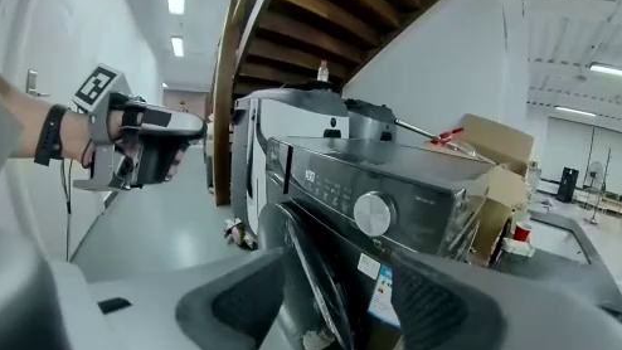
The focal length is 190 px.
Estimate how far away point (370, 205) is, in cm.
27.3
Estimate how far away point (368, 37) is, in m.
1.642
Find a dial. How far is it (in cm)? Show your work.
Pixel: (375, 212)
Endpoints: (365, 194), (384, 233)
Size in the image = √((384 - 365)² + (233 - 194)²) = 43 px
Real size ≈ 6.2 cm
Distance from the camera = focal length × real size / size in the image = 190 × 6.2 / 43 = 27.4 cm
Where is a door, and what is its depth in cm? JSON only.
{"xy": [312, 288], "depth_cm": 31.0}
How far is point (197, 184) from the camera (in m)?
2.157
